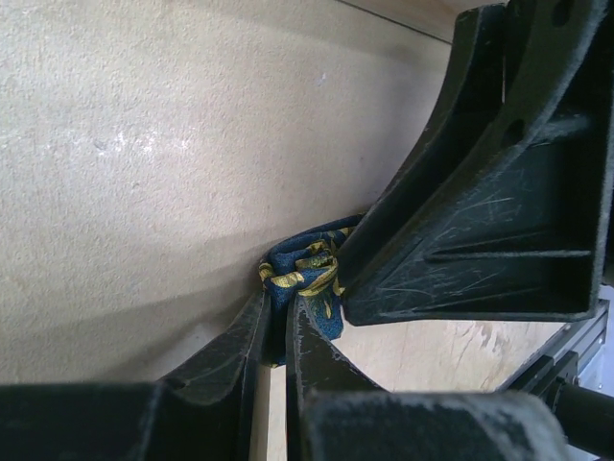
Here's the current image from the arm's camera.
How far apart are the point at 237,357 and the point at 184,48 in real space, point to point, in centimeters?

10.2 cm

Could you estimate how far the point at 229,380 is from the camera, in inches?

2.9 in

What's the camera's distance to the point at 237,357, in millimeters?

87 mm

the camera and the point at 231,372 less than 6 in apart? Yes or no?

yes

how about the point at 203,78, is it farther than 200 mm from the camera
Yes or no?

no

